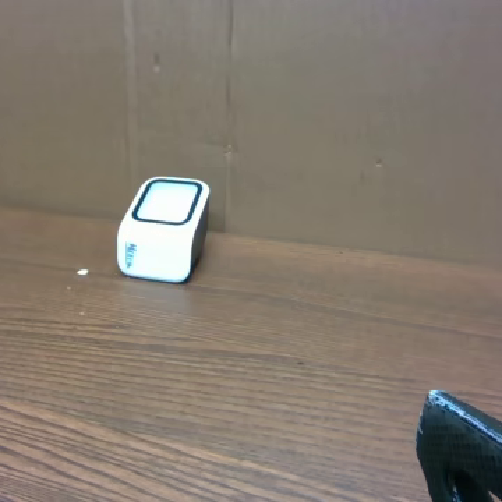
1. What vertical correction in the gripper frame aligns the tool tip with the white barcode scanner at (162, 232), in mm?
Go 122 mm down.
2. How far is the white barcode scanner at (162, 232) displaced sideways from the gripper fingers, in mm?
Roughly 41 mm to the left.
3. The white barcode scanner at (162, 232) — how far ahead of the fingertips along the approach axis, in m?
Something like 0.397 m.
